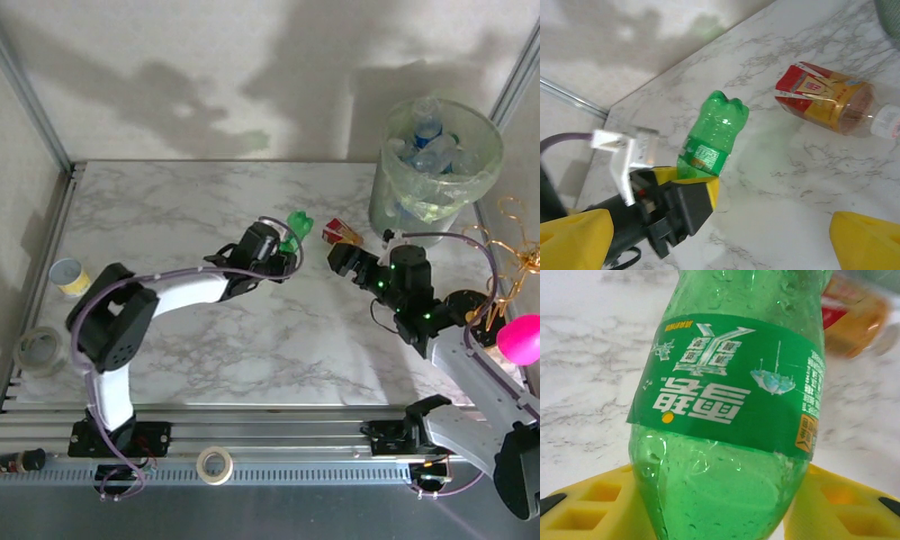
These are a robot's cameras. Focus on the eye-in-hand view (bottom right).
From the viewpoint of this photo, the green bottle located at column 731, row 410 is 5.2 cm away.
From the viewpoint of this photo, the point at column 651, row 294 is 21.7 cm away.
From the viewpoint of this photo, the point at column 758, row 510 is 5.4 cm away.
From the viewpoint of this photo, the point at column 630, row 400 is 17.9 cm away.
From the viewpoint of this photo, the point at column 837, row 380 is 21.8 cm away.
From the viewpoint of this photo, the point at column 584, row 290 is 20.7 cm away.
